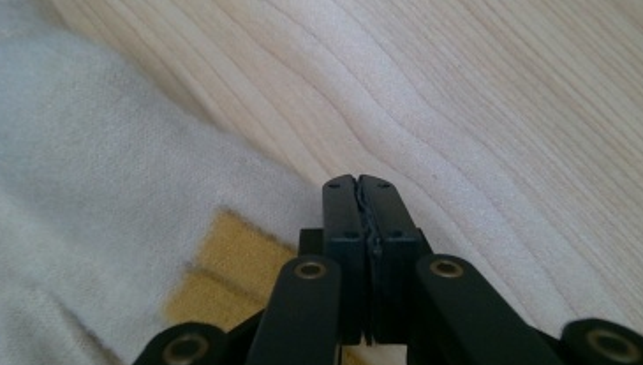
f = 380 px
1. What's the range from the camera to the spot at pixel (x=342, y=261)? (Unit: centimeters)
7.8 centimeters.
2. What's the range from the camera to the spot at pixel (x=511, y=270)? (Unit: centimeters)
12.3 centimeters.
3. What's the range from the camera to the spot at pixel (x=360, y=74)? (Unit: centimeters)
13.5 centimeters.
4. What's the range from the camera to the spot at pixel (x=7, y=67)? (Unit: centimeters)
10.3 centimeters.
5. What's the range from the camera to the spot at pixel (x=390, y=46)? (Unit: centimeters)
13.7 centimeters.
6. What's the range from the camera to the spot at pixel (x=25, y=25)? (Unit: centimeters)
11.7 centimeters.
